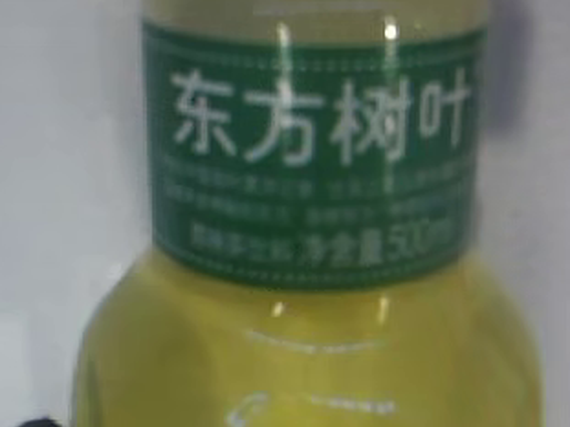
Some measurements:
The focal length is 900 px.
i need the depth for the point at 213,173

About 9.5 cm

Depth reading at the point at 54,140?

About 14.5 cm

which is deeper the point at 153,101 or the point at 46,171

The point at 46,171

What's the z-distance of the point at 63,235 from the camera?

About 15.1 cm

Find the depth of the point at 63,385.

About 16.2 cm

Quick one: depth of the point at 138,156?

About 14.5 cm

How distant is the point at 63,385 from the point at 54,140?

About 4.6 cm

